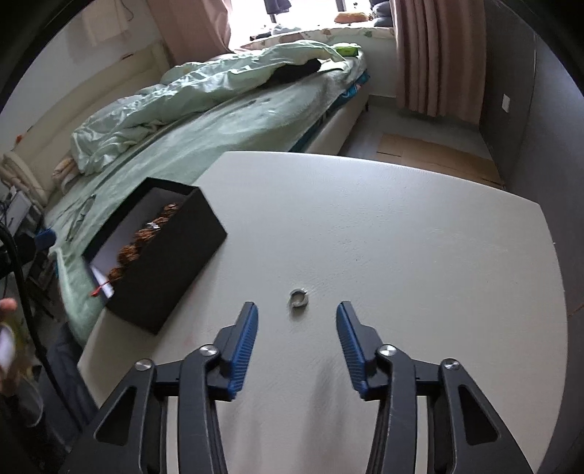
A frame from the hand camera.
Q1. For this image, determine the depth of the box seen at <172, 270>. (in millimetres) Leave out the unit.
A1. 153

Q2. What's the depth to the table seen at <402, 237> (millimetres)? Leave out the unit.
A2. 160

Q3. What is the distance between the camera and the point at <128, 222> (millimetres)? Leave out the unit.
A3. 188

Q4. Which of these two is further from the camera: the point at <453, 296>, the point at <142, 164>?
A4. point at <142, 164>

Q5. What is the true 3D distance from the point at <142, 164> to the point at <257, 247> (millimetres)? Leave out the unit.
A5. 414

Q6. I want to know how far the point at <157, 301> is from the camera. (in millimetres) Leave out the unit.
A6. 146

